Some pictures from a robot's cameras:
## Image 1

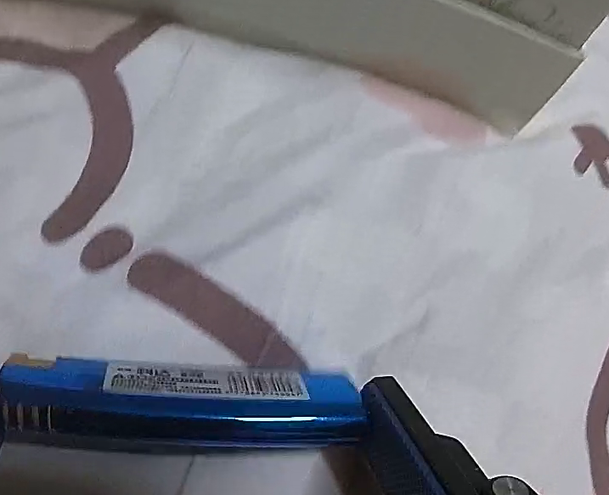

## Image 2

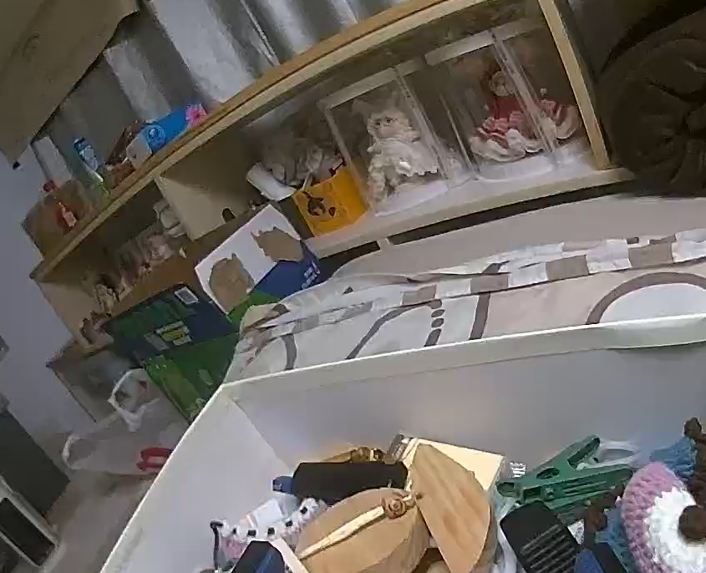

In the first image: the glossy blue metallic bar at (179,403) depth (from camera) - 10 centimeters
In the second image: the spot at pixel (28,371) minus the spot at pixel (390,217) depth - 109 centimeters
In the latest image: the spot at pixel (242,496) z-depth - 33 centimeters
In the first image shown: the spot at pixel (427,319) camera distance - 14 centimeters
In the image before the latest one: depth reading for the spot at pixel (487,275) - 15 centimeters
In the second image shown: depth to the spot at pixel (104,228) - 129 centimeters
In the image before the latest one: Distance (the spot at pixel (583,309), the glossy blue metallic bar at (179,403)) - 13 centimeters
